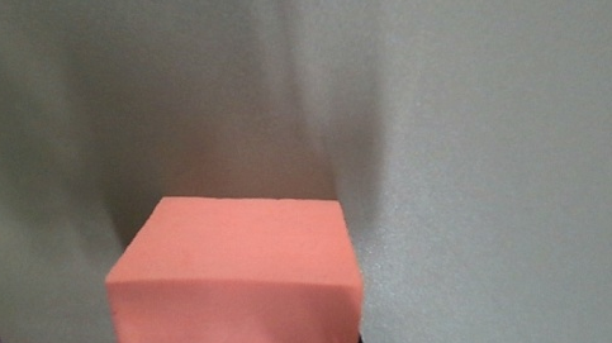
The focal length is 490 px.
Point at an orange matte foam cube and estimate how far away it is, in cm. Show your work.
Position in the image: (237, 293)
Edges: (117, 334), (356, 339)
Size in the image = sqrt((356 - 117)**2 + (339 - 334)**2) = 239 px
Real size ~ 5.8 cm
Distance from the camera = focal length * real size / size in the image = 490 * 5.8 / 239 = 11.9 cm
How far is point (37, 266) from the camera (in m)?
0.179
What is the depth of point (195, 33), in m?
0.153
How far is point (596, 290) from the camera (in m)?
0.181
